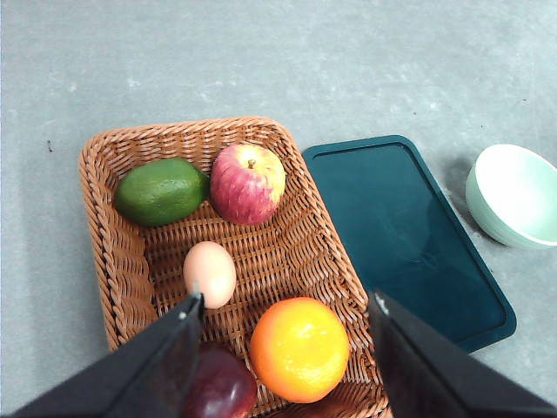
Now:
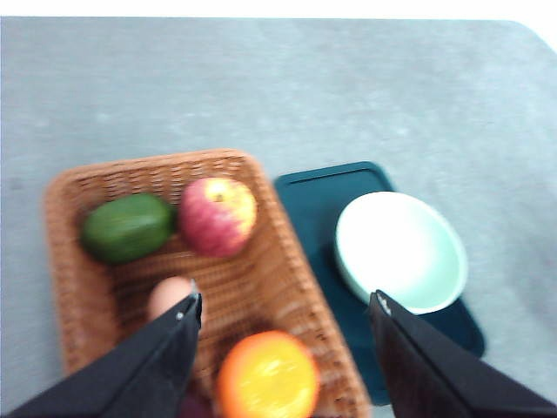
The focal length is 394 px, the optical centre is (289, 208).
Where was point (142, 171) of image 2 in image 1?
[174, 137]
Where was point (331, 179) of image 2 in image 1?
[360, 152]
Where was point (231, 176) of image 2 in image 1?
[261, 144]
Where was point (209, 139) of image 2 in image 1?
[238, 108]
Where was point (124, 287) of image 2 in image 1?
[157, 250]
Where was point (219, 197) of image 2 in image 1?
[251, 164]
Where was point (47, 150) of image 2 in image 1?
[79, 114]
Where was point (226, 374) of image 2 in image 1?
[259, 335]
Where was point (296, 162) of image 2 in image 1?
[325, 133]
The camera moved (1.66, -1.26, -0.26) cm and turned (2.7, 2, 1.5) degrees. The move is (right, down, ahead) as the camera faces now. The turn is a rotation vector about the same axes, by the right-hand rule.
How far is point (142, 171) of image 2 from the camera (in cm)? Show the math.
Match in image 1: (174, 137)
Lens distortion: small
Corrected for the turn = (174, 137) rotated by (-2.7, -2, -1.5) degrees = (158, 159)
Disparity in x = 158 - 142 = 16 px
Pixels from centre = 158 - 289 = -131 px
Depth = (focal length · move right - pixels from centre · move ahead) / disparity = (394 · 1.66 - (-131) · (-0.26)) / 16 = (654.04 - 34.06) / 16 = 619.98 / 16 = 38.7 cm
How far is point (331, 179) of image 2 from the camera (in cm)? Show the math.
Match in image 1: (360, 152)
Lens distortion: small
Corrected for the turn = (360, 152) rotated by (-2.7, -2, -1.5) degrees = (344, 169)
Disparity in x = 344 - 331 = 13 px
Pixels from centre = 344 - 289 = 55 px
Depth = (focal length · move right - pixels from centre · move ahead) / disparity = (394 · 1.66 - 55 · (-0.26)) / 13 = (654.04 - (-14.3)) / 13 = 668.34 / 13 = 51.4 cm
